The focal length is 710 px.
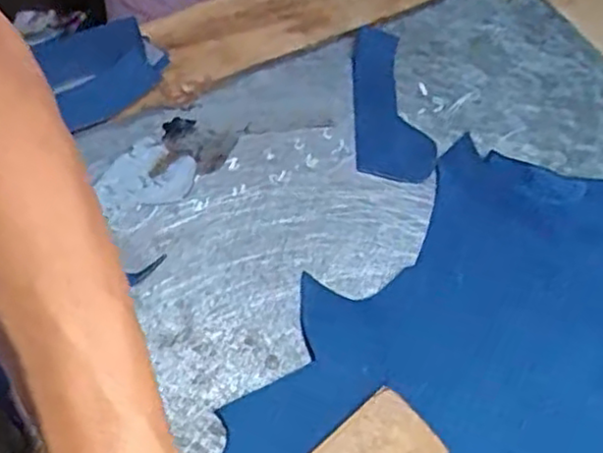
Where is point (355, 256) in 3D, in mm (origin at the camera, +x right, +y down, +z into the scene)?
(38, 22, 516)

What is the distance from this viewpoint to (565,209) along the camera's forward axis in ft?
1.860

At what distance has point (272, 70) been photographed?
594 mm

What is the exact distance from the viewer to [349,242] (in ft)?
1.718

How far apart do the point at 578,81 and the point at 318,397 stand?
0.374 metres

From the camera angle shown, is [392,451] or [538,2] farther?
[538,2]

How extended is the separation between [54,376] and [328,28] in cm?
43.8

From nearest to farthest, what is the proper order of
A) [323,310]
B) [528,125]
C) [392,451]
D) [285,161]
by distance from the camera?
[392,451] < [323,310] < [285,161] < [528,125]

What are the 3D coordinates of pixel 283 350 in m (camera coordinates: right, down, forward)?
(-0.012, 0.083, 0.472)

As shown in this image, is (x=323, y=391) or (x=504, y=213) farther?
(x=504, y=213)

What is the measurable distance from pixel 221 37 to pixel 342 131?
14.0 cm

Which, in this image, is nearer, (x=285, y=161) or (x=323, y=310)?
(x=323, y=310)

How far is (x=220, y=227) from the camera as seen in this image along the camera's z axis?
1.674 ft

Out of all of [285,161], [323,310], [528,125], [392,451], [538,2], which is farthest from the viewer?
[538,2]

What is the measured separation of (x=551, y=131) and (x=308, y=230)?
0.234m

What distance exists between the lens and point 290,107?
0.574 metres

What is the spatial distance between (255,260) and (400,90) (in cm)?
20.5

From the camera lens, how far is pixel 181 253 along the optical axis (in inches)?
19.42

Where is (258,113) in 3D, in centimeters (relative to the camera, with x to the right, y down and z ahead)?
(-3.4, -9.0, 56.6)

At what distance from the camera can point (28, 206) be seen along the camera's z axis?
26.6cm

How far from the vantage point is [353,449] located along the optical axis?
0.439 metres

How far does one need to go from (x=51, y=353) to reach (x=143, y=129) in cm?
29.4

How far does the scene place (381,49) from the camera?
61.6cm
